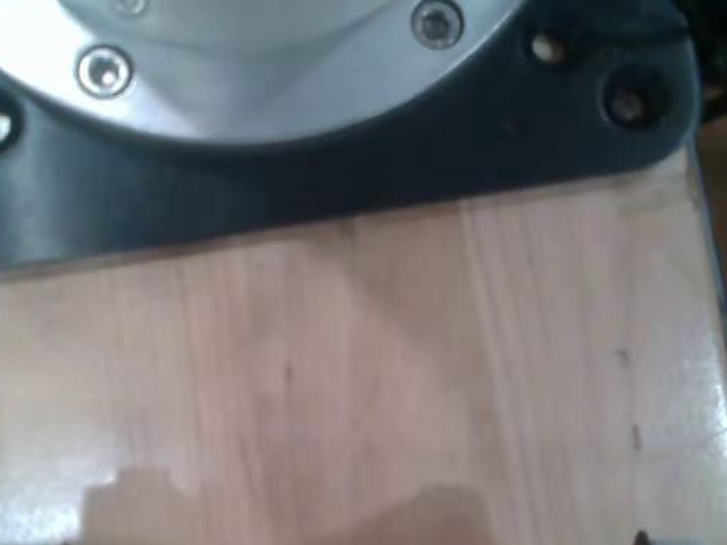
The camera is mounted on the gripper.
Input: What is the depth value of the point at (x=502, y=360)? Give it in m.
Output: 0.173 metres.
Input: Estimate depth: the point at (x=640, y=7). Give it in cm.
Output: 17.3 centimetres.
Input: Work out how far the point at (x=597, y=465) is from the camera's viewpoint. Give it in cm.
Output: 17.3 centimetres.
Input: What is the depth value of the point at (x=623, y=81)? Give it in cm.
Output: 17.4 centimetres.
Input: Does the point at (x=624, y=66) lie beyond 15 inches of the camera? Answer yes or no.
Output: No.
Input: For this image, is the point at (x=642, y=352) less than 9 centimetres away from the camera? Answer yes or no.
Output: No.
